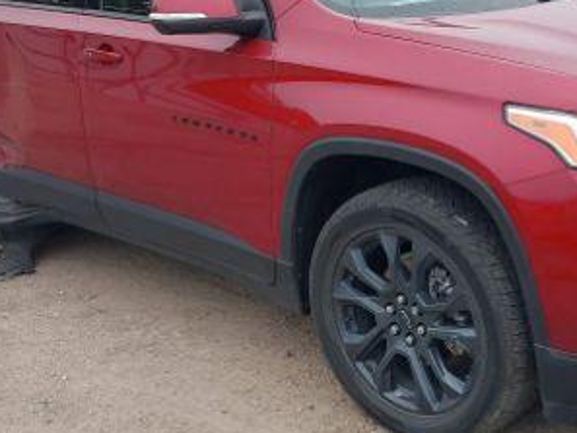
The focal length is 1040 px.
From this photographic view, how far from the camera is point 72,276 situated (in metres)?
5.03

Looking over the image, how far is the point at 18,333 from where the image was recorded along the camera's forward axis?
443cm

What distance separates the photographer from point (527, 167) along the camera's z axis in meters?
2.67

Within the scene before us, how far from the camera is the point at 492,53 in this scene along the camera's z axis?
2.83 meters

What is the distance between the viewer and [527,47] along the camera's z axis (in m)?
2.84

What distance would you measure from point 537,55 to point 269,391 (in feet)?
5.21

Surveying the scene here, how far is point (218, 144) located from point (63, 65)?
992 mm

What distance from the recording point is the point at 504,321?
2.83m

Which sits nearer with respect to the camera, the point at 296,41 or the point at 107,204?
the point at 296,41

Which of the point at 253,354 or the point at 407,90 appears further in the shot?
the point at 253,354

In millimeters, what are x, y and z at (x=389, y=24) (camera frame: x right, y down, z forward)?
(306, -584, 3125)

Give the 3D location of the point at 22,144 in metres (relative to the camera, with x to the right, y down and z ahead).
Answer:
(-1.16, -0.32, 4.64)

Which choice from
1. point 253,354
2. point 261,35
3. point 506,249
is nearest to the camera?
point 506,249

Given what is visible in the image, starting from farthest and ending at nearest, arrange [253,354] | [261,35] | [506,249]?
1. [253,354]
2. [261,35]
3. [506,249]

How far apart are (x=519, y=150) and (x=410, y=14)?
2.56 ft

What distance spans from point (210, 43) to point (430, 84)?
0.94 metres

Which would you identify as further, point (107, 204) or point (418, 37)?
point (107, 204)

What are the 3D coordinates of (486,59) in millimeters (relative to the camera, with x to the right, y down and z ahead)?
(544, -432, 2817)

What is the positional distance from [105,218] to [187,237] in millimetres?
577

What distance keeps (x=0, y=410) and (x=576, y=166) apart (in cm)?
222

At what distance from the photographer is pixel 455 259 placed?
2.90m

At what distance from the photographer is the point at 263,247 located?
3542mm

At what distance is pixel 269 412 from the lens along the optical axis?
3566mm
